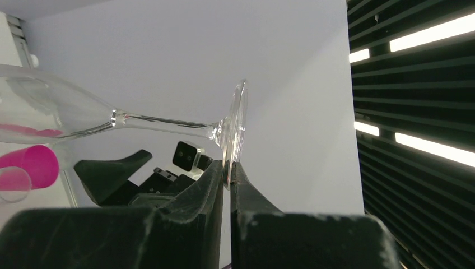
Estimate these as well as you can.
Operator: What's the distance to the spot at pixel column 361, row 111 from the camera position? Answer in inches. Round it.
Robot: The spot at pixel column 361, row 111 sits about 125in away.
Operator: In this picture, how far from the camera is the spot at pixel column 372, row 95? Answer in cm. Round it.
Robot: Maybe 285cm.
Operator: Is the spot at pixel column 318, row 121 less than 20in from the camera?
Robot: no
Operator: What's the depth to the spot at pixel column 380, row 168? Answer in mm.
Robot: That's 2983mm.
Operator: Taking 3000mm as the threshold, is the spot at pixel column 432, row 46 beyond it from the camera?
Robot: no
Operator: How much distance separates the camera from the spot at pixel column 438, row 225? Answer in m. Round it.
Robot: Estimated at 2.28m.
